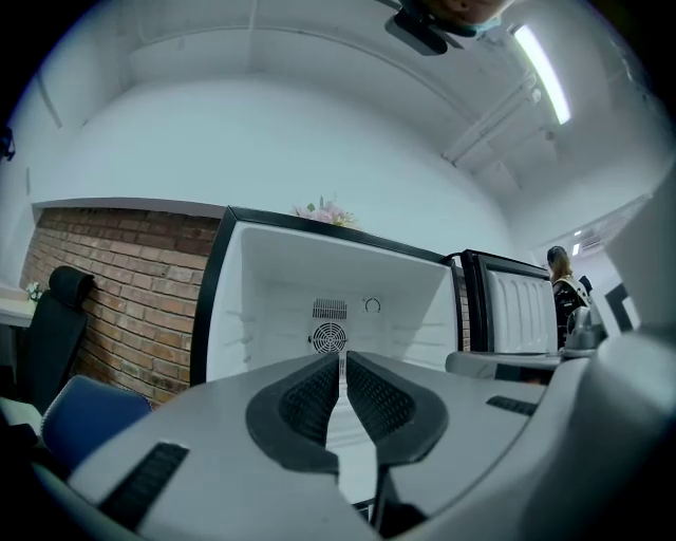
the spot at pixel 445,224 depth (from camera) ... 89 centimetres.
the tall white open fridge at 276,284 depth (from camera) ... 38 centimetres.
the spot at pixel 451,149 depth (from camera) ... 134 centimetres.
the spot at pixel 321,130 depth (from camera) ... 74 centimetres.
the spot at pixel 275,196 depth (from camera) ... 54 centimetres.
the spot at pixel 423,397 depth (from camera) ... 5 centimetres.
